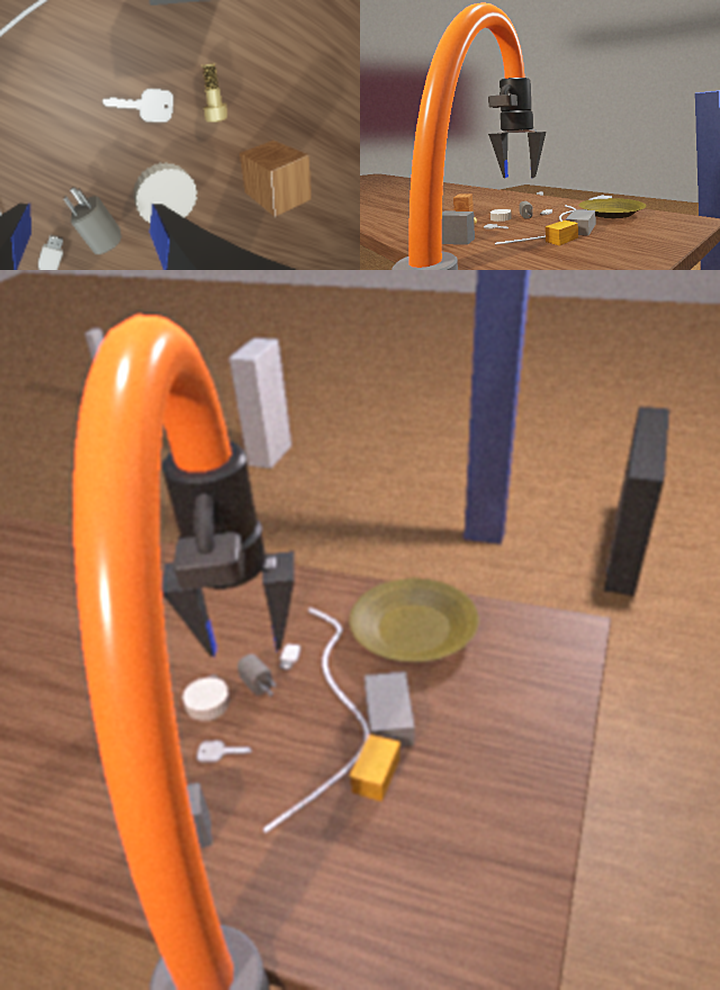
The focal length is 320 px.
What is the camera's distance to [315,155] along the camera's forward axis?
31.6 centimetres

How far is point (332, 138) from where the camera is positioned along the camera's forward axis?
0.319 meters

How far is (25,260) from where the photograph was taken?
0.259 m

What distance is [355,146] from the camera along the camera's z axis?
1.090 feet

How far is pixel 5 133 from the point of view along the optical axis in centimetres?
23.1

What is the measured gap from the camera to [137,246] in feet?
0.928

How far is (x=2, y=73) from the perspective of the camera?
0.725ft

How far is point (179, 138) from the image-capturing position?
27.1 centimetres
